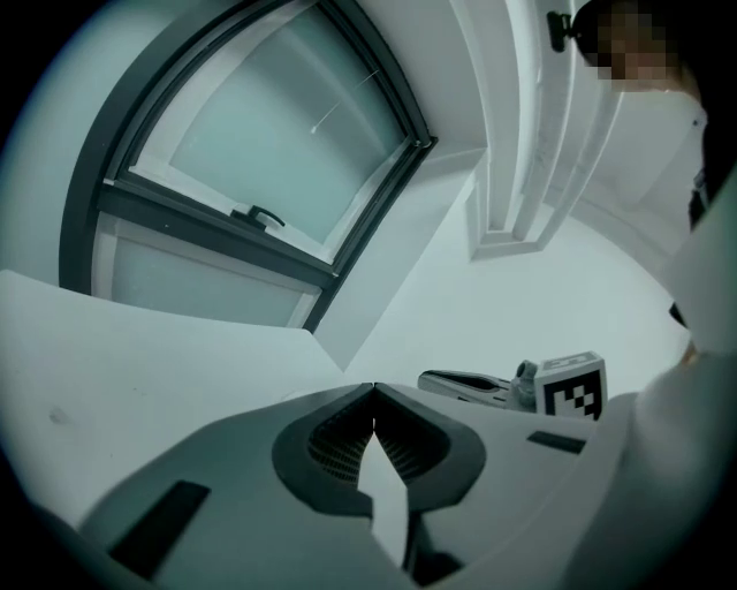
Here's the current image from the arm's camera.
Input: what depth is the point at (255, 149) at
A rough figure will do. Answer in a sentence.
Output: Relative to the camera, the point at (255, 149) sits at a depth of 35 centimetres.
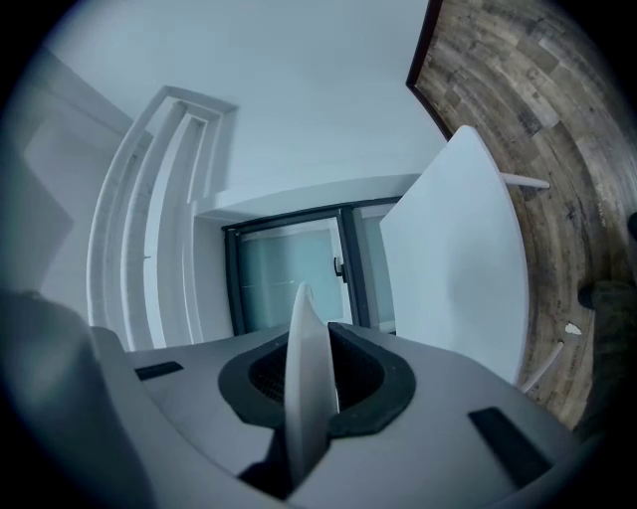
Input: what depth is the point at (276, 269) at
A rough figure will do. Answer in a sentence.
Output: Relative to the camera, the point at (276, 269) sits at a depth of 100 centimetres.
